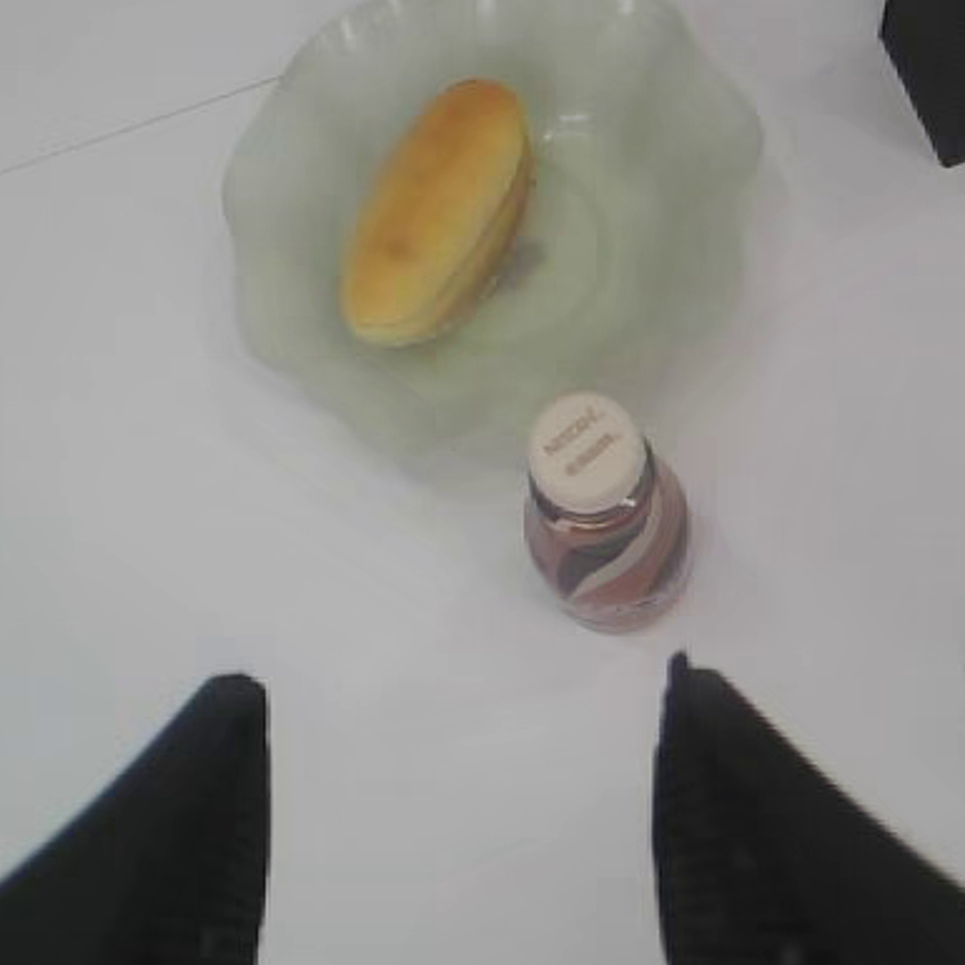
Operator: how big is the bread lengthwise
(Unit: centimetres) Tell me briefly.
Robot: Judging from the image, the bread is about 11.7 centimeters long.
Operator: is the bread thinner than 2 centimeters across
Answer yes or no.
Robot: no
